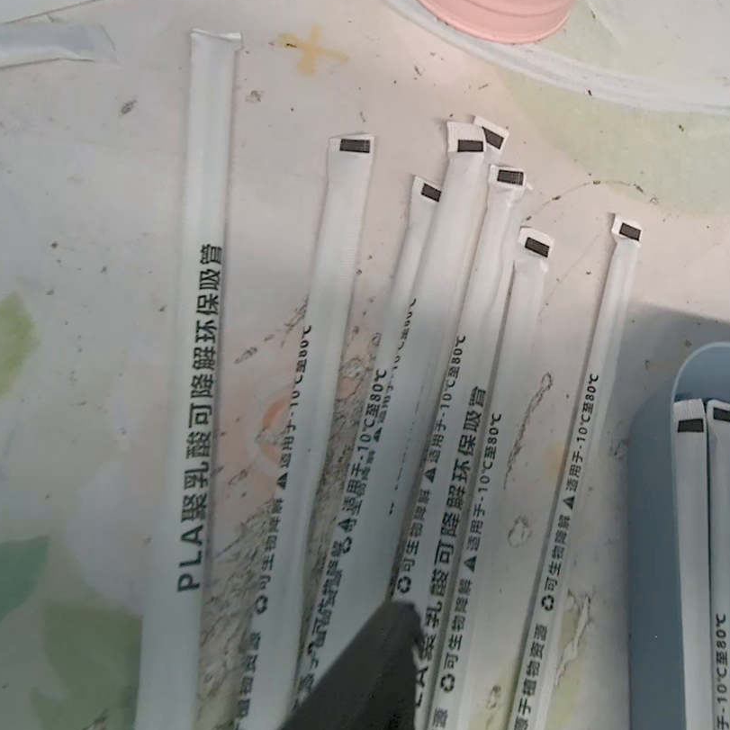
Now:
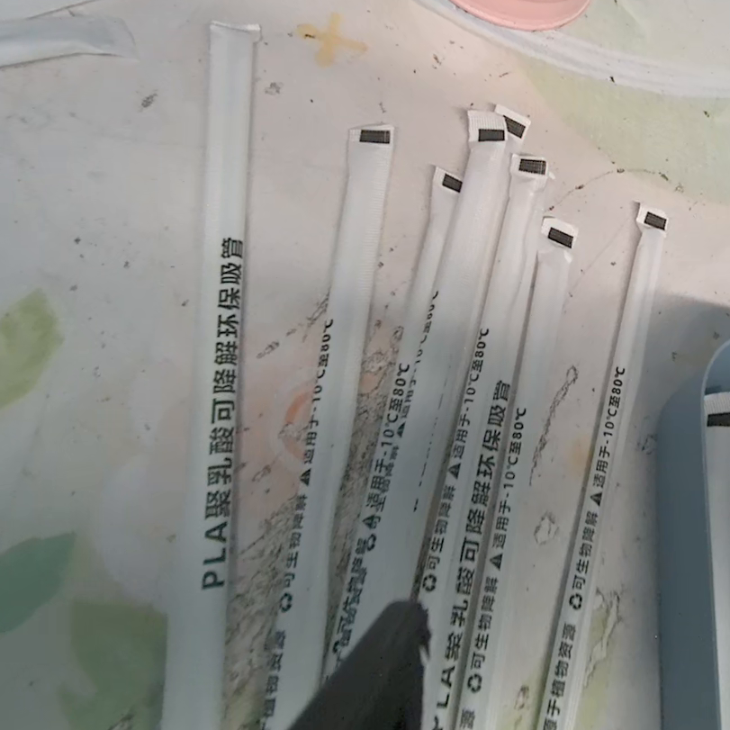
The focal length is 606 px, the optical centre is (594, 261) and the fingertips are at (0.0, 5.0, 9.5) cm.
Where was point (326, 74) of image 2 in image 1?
[307, 83]
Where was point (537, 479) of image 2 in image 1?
[511, 483]
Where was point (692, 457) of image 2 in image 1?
[663, 462]
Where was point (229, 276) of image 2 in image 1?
[208, 282]
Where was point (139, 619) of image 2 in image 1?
[113, 622]
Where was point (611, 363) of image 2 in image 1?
[585, 370]
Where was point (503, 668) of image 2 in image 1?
[476, 668]
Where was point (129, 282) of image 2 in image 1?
[106, 287]
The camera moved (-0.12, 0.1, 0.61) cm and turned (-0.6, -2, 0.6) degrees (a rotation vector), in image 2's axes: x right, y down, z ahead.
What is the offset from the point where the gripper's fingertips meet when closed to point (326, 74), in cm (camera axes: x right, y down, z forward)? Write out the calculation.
Same point in image 1: (307, 83)
Lens distortion: small
With the camera's turn undone = (307, 83) rotated by (0.6, 2, -0.6) degrees = (330, 82)
Disparity in y = 82 - 74 = 8 px, too small to triangulate
Depth by eye ≈ 21.9 cm
Right of the camera ≈ -9.7 cm
Down from the camera ≈ -6.4 cm
From the fingertips = (right, down, depth) - fingertips = (-9.7, -6.4, 21.9) - (0.0, 5.0, 9.5) = (-9.7, -11.4, 12.4) cm
Between the fingers? no
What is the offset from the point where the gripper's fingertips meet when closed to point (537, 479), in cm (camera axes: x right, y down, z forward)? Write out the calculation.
Same point in image 1: (511, 483)
Lens distortion: small
With the camera's turn undone = (511, 483) rotated by (0.6, 2, -0.6) degrees = (535, 476)
Disparity in y = 476 - 479 = -3 px, too small to triangulate
Depth by eye ≈ 19.6 cm
Right of the camera ≈ -1.8 cm
Down from the camera ≈ 6.6 cm
From the fingertips = (right, down, depth) - fingertips = (-1.8, 6.6, 19.6) - (0.0, 5.0, 9.5) = (-1.8, 1.6, 10.1) cm
Between the fingers? no
